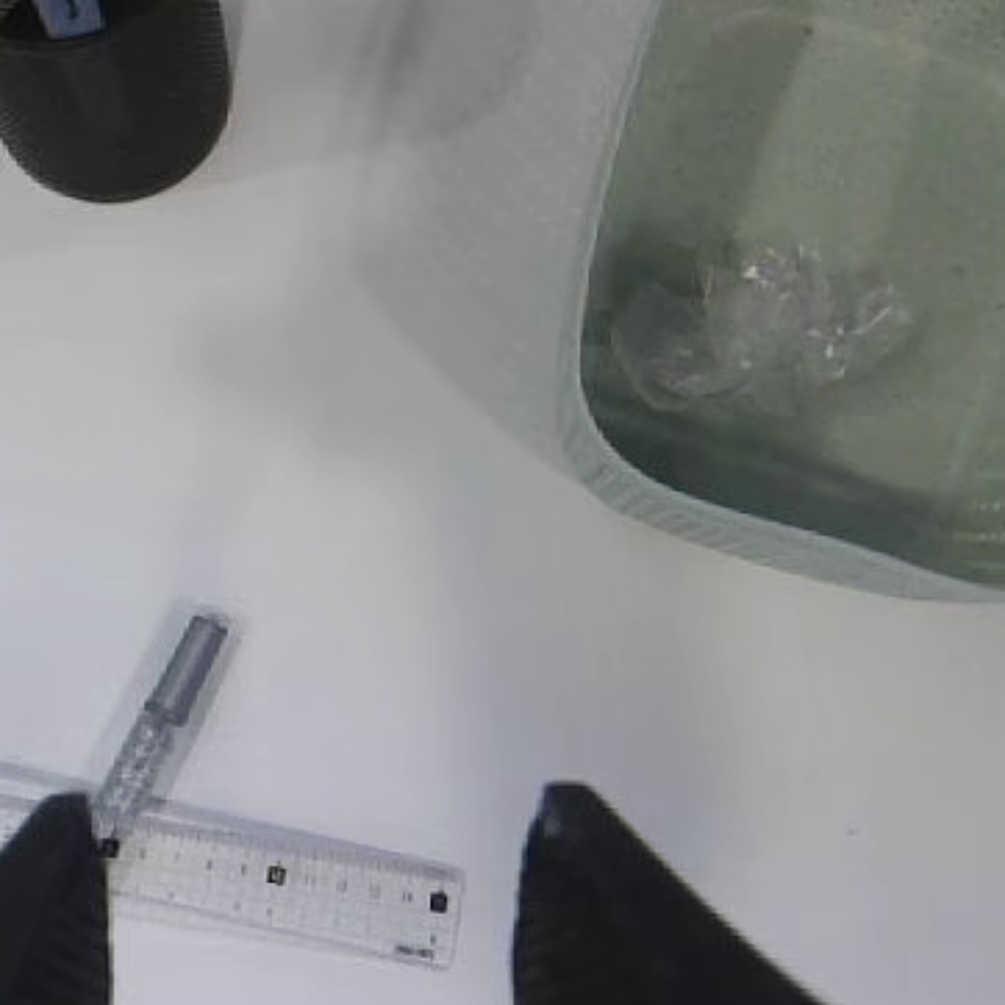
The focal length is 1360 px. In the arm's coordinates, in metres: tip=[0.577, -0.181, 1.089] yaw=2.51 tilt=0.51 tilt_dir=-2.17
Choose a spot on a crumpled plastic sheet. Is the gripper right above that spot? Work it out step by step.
Crumpled plastic sheet: at (753, 312)
Spot straight below the gripper: (307, 705)
Error right in the picture ≈ 0.134 m
Error up in the picture ≈ 0.117 m
Picture right, in the arm's axes = (cos(yaw), sin(yaw)) = (cos(2.51), sin(2.51)) = (-0.807, 0.590)
Picture up, in the arm's axes = (-sin(yaw), cos(yaw)) = (-0.590, -0.807)
Move = error right × picture right + error up × picture up = 0.134 × (-0.807, 0.590) + 0.117 × (-0.590, -0.807) = (-0.177, -0.015) m
Target = tip + move = (0.577, -0.181) + (-0.177, -0.015) = (0.400, -0.196) m
Distance to move = √((-0.177)² + (-0.015)²) = 0.178 m
Lined up (within 0.02 m)? 0.178 ≥ 0.02, so no
